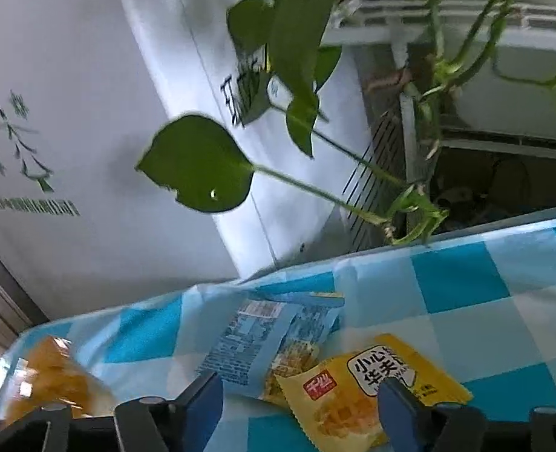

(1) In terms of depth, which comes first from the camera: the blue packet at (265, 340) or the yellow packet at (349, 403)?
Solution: The yellow packet
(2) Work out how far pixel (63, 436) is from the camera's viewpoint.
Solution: About 0.070 meters
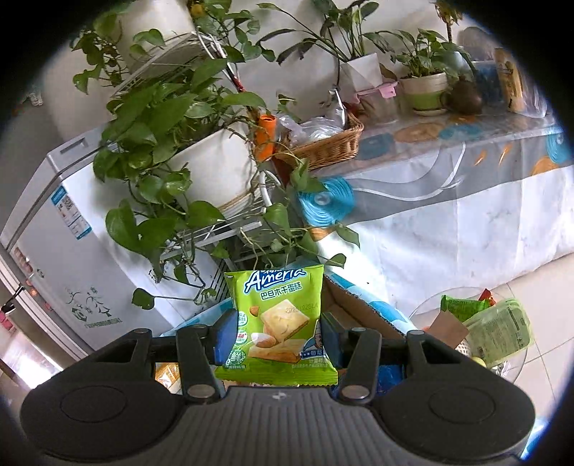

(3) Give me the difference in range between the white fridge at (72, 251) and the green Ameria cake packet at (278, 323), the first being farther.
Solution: About 0.317 meters
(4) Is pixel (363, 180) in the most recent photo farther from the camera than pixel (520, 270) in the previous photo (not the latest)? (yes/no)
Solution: Yes
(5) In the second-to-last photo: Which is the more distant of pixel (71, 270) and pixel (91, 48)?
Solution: Pixel (71, 270)
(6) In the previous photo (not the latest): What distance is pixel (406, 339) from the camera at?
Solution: About 0.251 meters
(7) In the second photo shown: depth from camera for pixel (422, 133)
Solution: About 0.480 meters
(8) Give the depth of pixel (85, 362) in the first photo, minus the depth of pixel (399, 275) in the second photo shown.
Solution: -0.253 meters
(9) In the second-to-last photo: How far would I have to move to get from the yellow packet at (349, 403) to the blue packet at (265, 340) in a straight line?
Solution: About 0.068 meters
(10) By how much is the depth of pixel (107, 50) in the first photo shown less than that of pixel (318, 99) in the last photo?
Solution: 0.441 meters
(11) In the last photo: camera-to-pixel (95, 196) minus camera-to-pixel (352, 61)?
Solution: About -0.073 meters
